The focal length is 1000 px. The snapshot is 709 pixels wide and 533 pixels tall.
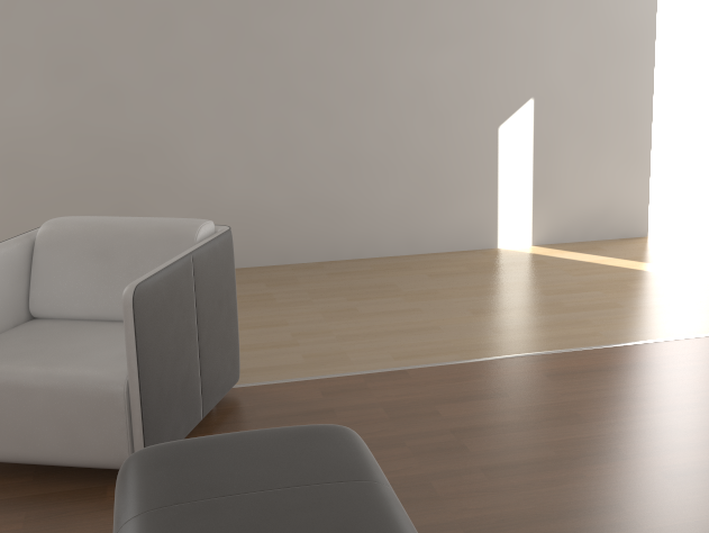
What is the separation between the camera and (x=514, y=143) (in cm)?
613

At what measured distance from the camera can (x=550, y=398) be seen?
378cm

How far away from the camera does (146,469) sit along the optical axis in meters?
2.53

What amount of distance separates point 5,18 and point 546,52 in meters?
3.09

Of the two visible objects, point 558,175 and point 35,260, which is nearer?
point 35,260

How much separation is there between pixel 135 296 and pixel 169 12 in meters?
2.94

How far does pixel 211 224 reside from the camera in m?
3.77

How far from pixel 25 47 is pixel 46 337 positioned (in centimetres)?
250

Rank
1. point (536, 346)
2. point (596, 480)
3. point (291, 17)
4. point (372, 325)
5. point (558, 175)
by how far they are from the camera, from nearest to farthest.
point (596, 480)
point (536, 346)
point (372, 325)
point (291, 17)
point (558, 175)

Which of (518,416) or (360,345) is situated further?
(360,345)

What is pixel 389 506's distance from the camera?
2.29 metres

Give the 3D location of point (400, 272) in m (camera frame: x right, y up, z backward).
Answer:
(0.27, -0.04, -5.73)

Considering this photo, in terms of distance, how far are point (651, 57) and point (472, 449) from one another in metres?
3.73

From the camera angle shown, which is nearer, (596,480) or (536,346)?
(596,480)

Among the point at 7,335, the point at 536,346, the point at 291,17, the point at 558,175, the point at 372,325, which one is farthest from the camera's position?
the point at 558,175

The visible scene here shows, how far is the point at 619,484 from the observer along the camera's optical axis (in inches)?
121

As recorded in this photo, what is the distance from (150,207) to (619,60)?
3.01 m

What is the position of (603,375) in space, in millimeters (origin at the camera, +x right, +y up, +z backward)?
(1015, -442, -4006)

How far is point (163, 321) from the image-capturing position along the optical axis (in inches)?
126

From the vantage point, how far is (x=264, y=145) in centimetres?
581

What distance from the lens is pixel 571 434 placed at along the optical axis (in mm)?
3449

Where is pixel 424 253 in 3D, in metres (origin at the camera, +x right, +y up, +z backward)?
(0.43, 0.08, -6.17)

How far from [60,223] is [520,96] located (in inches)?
127
